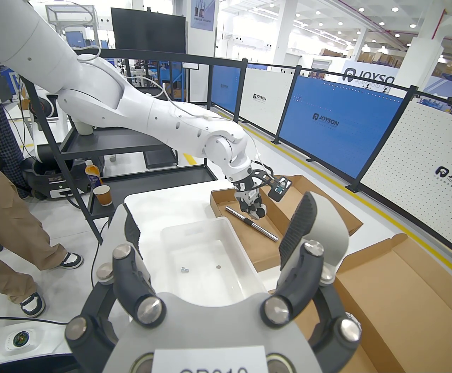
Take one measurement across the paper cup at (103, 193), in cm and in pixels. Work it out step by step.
Actual size ≈ 9.8 cm
Opposite edges: (99, 186), (110, 204)
Size in pixels = sqrt((110 - 99)^2 + (204 - 186)^2) = 21 px
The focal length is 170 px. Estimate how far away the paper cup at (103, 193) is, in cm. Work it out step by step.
Depth = focal length * actual size / size in pixels = 170 * 9.8 / 21 = 79.3 cm
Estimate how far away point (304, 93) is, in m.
2.068
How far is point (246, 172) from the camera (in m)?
0.451
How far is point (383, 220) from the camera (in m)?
1.453
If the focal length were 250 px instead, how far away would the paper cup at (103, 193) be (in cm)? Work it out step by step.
Depth = focal length * actual size / size in pixels = 250 * 9.8 / 21 = 116.7 cm
